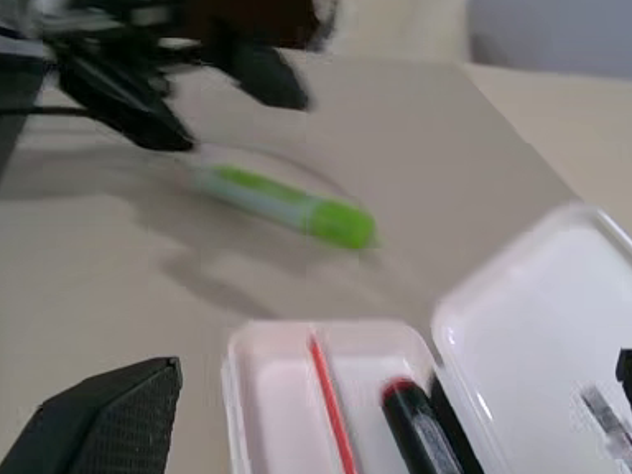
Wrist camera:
Pushing the light green highlighter @ (343, 224) to the lid @ (583, 303) moves it, in depth from the camera, closer
With the light green highlighter @ (343, 224) as the reference, the lid @ (583, 303) lies to the right in the picture.
Vertical direction of the lid @ (583, 303) from the light green highlighter @ (343, 224) in the frame: down
